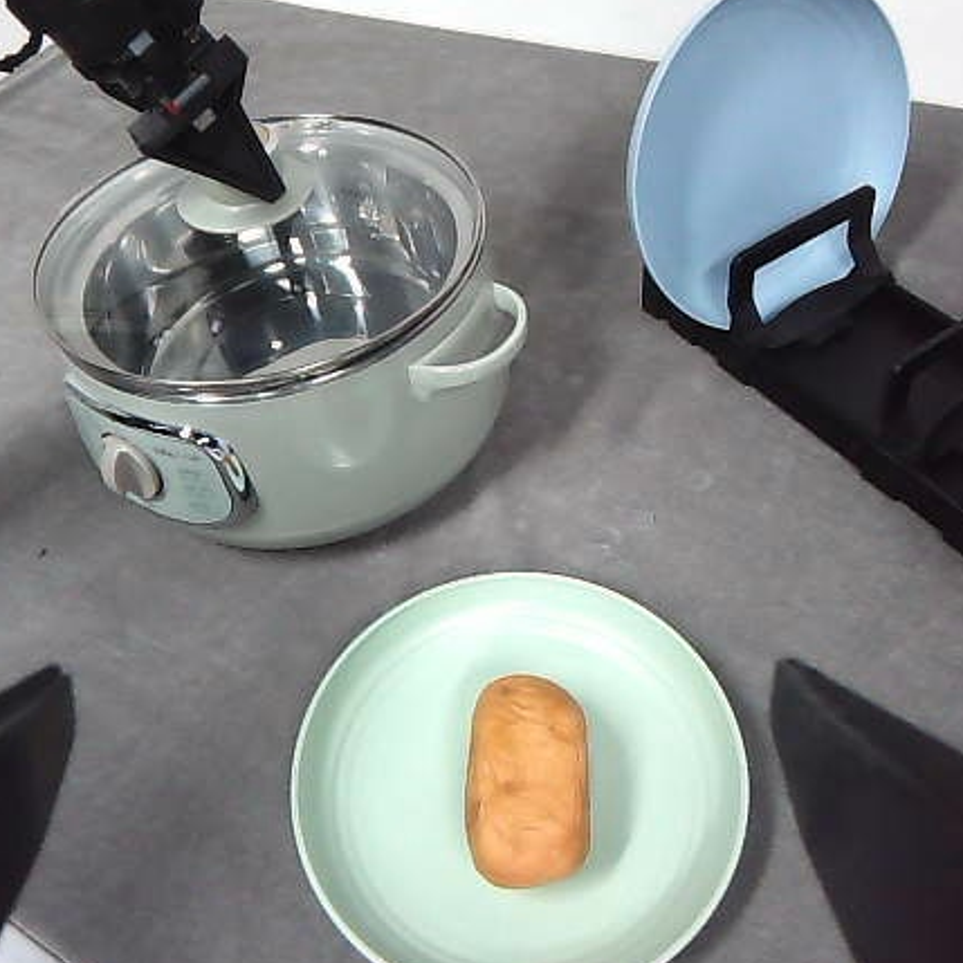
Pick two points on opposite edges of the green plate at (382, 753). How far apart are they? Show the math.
True span ~ 19.9 cm
Opposite edges: (292, 783), (746, 783)
Span in the image = 746 - 292 = 454 px
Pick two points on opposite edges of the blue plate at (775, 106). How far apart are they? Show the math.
True span ~ 18.9 cm
Opposite edges: (633, 220), (899, 49)
Span in the image = sqrt((899 - 633)**2 + (220 - 49)**2) = 316 px
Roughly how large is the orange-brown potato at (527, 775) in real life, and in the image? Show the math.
True span ~ 8.6 cm
Opposite edges: (527, 676), (527, 885)
Span in the image = 885 - 676 = 209 px
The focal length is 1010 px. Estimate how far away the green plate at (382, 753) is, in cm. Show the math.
Distance = focal length * true span / span in the image = 1010 * 19.9 / 454 = 44.3 cm
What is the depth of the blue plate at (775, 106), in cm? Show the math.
Distance = focal length * true span / span in the image = 1010 * 18.9 / 316 = 60.4 cm
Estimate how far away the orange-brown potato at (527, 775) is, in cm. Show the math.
Distance = focal length * true span / span in the image = 1010 * 8.6 / 209 = 41.6 cm
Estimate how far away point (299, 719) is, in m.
0.505
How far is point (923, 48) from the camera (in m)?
0.756
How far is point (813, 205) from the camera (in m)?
0.623
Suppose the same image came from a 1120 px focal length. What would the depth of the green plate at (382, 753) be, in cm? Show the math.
Distance = focal length * true span / span in the image = 1120 * 19.9 / 454 = 49.1 cm
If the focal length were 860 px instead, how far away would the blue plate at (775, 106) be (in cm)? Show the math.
Distance = focal length * true span / span in the image = 860 * 18.9 / 316 = 51.4 cm
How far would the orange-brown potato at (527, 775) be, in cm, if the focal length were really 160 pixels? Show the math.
Distance = focal length * true span / span in the image = 160 * 8.6 / 209 = 6.6 cm
